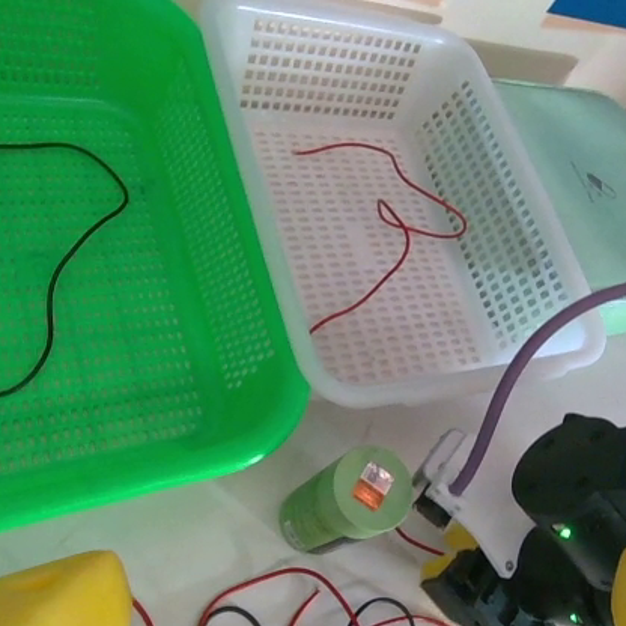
(1) fingertips to the green can near column 357, row 500, forward component along the gripper's axis only?
Solution: 19.2cm
(2) fingertips to the green basket near column 170, row 384, forward component along the gripper's axis only?
Solution: 29.7cm
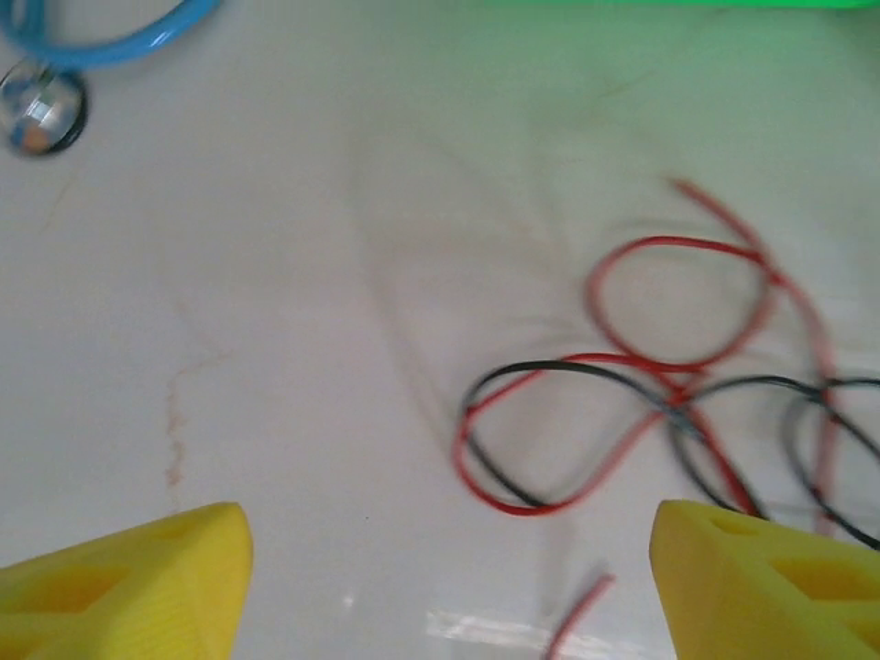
(3) fingertips to the blue stethoscope near column 44, row 96, forward component along the gripper's axis only?
Solution: 19.1cm
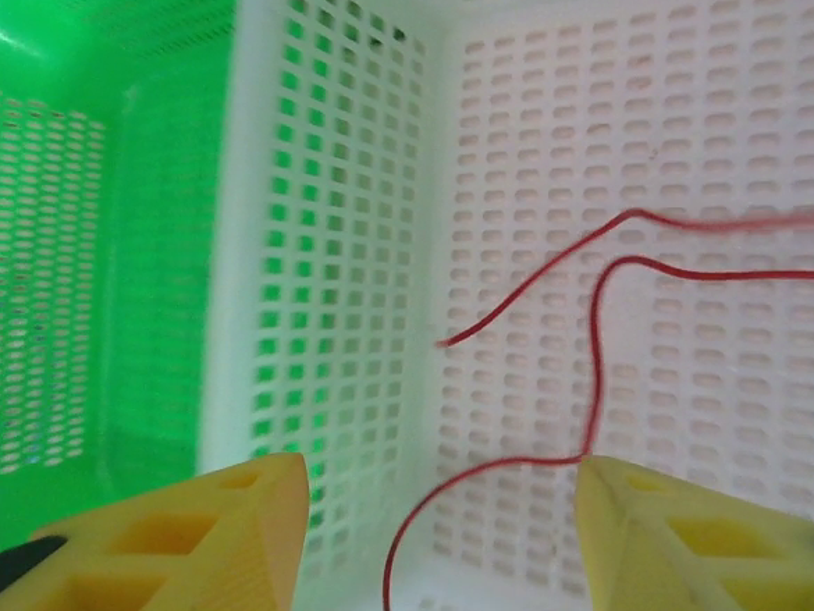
(4) fingertips to the white basket near column 537, row 93, forward component along the gripper's axis only?
Solution: 19.5cm
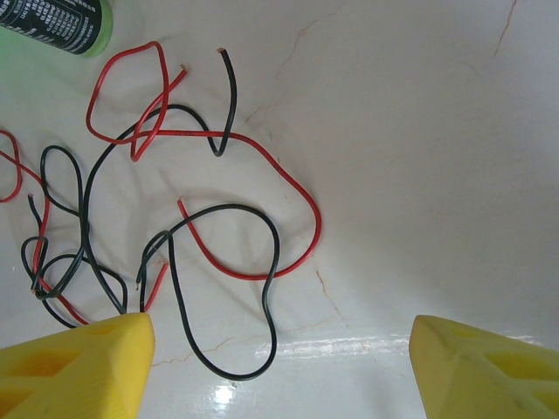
(5) fingertips to the black label near column 66, row 25, forward component along the gripper's axis only?
Solution: 19.9cm
